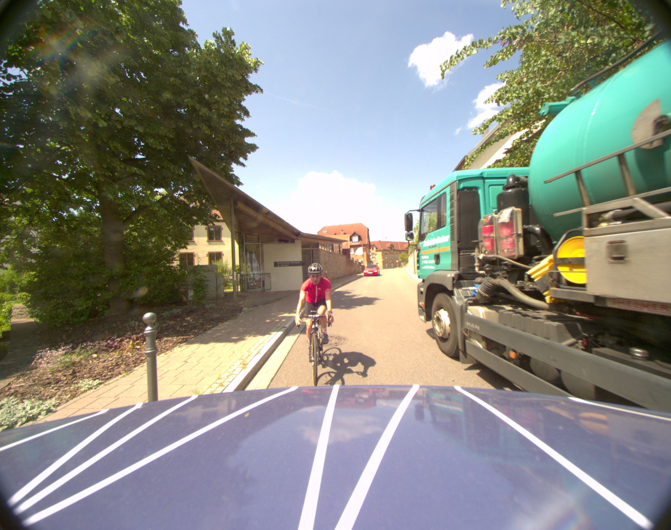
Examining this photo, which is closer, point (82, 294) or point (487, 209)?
point (487, 209)

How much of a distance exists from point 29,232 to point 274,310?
419 inches

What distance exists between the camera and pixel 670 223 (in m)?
1.48

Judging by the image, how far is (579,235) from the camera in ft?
7.15

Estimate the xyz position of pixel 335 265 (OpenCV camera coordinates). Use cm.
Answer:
(-17, -22, 2276)

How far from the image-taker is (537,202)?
2508 millimetres

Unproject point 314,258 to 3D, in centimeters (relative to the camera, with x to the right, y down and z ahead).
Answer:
(-170, -71, 1833)

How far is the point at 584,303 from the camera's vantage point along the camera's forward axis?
1760 millimetres

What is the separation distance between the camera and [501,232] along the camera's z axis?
284 cm

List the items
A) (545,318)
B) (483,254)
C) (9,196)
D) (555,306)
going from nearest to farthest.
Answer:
(555,306) < (545,318) < (483,254) < (9,196)

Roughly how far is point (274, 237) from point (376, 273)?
1617cm

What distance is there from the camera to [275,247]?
567 inches

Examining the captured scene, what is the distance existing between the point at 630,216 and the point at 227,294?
14948 mm

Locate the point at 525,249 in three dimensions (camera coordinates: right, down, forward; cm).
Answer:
(196, -19, 245)

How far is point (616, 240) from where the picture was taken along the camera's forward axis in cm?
181

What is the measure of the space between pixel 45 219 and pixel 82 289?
6.55 m

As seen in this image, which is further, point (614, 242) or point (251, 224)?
point (251, 224)

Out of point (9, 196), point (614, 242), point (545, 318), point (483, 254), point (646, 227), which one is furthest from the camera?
point (9, 196)

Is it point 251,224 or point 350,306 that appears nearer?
point 350,306

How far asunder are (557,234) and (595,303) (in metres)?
0.71

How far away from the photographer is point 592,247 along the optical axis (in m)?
2.09

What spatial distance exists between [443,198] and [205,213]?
10564mm

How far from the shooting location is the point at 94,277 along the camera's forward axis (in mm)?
7362
